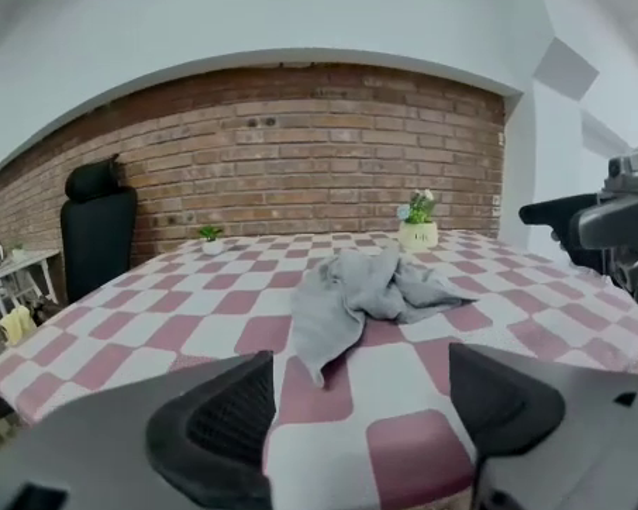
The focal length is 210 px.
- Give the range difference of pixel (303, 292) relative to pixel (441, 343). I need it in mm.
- 128 mm
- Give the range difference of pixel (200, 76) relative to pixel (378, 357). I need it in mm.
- 462 mm
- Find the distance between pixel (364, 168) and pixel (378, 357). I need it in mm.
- 735 mm
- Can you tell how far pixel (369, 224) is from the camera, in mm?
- 848 mm
